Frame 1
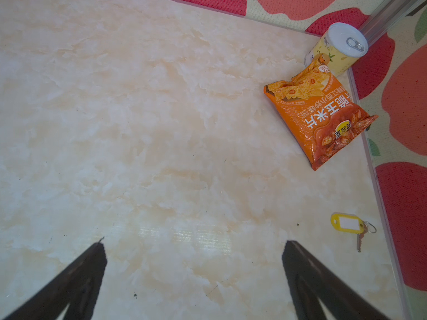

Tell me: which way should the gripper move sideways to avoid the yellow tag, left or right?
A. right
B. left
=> B
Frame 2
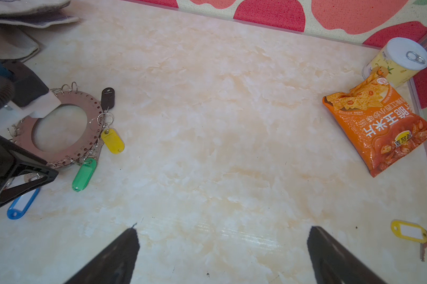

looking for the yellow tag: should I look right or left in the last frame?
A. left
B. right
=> A
